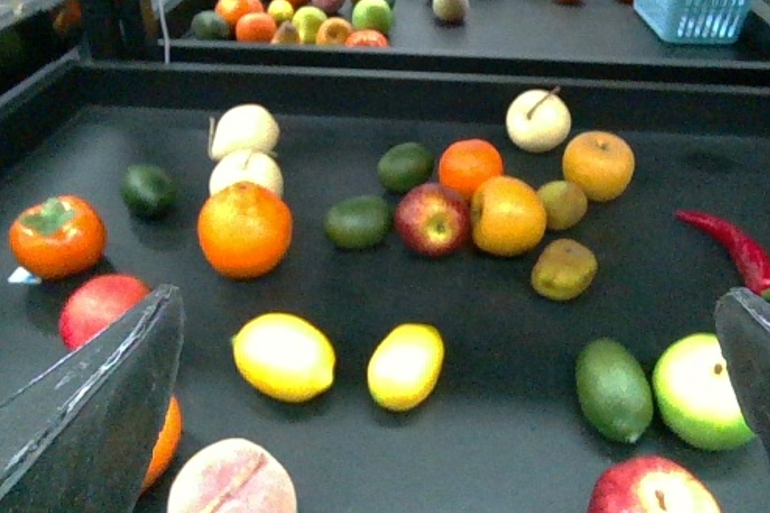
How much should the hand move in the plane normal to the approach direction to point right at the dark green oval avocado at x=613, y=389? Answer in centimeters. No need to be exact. right by 16 cm, then down by 32 cm
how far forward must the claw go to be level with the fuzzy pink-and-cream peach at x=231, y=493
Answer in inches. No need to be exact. about 6 in
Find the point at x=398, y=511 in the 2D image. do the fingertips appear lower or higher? higher
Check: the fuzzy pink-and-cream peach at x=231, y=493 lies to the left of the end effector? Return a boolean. true
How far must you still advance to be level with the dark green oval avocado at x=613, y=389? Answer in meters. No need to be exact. about 0.26 m
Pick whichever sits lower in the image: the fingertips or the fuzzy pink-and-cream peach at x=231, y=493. the fuzzy pink-and-cream peach at x=231, y=493
